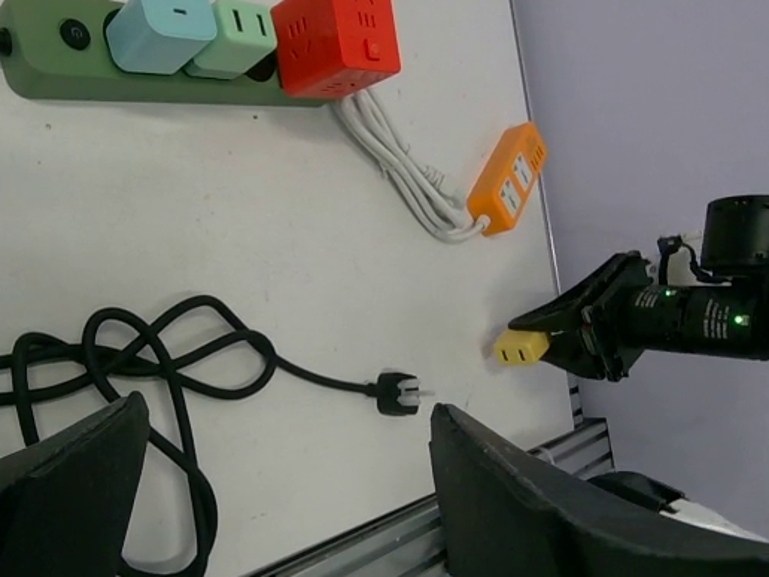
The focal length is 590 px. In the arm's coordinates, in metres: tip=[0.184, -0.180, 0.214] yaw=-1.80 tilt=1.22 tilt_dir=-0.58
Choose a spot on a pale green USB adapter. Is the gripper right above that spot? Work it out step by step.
Pale green USB adapter: at (245, 41)
Spot straight below the gripper: (20, 432)
Gap right in the image ≈ 0.071 m
Gap up in the image ≈ 0.219 m
Image right, in the arm's axes = (cos(yaw), sin(yaw)) = (cos(-1.80), sin(-1.80)) = (-0.227, -0.974)
Image up, in the arm's axes = (-sin(yaw), cos(yaw)) = (0.974, -0.227)
Move = gap right × image right + gap up × image up = 0.071 × (-0.227, -0.974) + 0.219 × (0.974, -0.227) = (0.197, -0.119) m
Target = tip + move = (0.184, -0.180) + (0.197, -0.119) = (0.381, -0.299) m
Distance to move = √(0.197² + (-0.119)²) = 0.230 m
Lined up (within 0.02 m)? 0.230 ≥ 0.02, so no
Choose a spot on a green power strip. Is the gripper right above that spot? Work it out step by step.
Green power strip: at (42, 67)
Spot straight below the gripper: (20, 432)
Gap right in the image ≈ -0.019 m (measured parallel to the ground, though from here the point appears right of the landing spot)
Gap up in the image ≈ 0.183 m
Image right, in the arm's axes = (cos(yaw), sin(yaw)) = (cos(-1.80), sin(-1.80)) = (-0.227, -0.974)
Image up, in the arm's axes = (-sin(yaw), cos(yaw)) = (0.974, -0.227)
Move = gap right × image right + gap up × image up = -0.019 × (-0.227, -0.974) + 0.183 × (0.974, -0.227) = (0.183, -0.023) m
Target = tip + move = (0.184, -0.180) + (0.183, -0.023) = (0.367, -0.203) m
Distance to move = √(0.183² + (-0.023)²) = 0.184 m
Lined up (within 0.02 m)? 0.184 ≥ 0.02, so no
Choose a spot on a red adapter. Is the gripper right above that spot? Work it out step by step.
Red adapter: at (337, 45)
Spot straight below the gripper: (20, 432)
Gap right in the image ≈ 0.130 m
Gap up in the image ≈ 0.241 m
Image right, in the arm's axes = (cos(yaw), sin(yaw)) = (cos(-1.80), sin(-1.80)) = (-0.227, -0.974)
Image up, in the arm's axes = (-sin(yaw), cos(yaw)) = (0.974, -0.227)
Move = gap right × image right + gap up × image up = 0.130 × (-0.227, -0.974) + 0.241 × (0.974, -0.227) = (0.205, -0.181) m
Target = tip + move = (0.184, -0.180) + (0.205, -0.181) = (0.389, -0.361) m
Distance to move = √(0.205² + (-0.181)²) = 0.273 m
Lined up (within 0.02 m)? 0.273 ≥ 0.02, so no
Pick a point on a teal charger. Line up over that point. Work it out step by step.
Teal charger: at (166, 23)
Spot straight below the gripper: (20, 432)
Gap right in the image ≈ 0.022 m
Gap up in the image ≈ 0.203 m
Image right, in the arm's axes = (cos(yaw), sin(yaw)) = (cos(-1.80), sin(-1.80)) = (-0.227, -0.974)
Image up, in the arm's axes = (-sin(yaw), cos(yaw)) = (0.974, -0.227)
Move = gap right × image right + gap up × image up = 0.022 × (-0.227, -0.974) + 0.203 × (0.974, -0.227) = (0.193, -0.068) m
Target = tip + move = (0.184, -0.180) + (0.193, -0.068) = (0.377, -0.248) m
Distance to move = √(0.193² + (-0.068)²) = 0.205 m
Lined up to begin with (within 0.02 m)? 0.205 ≥ 0.02, so no
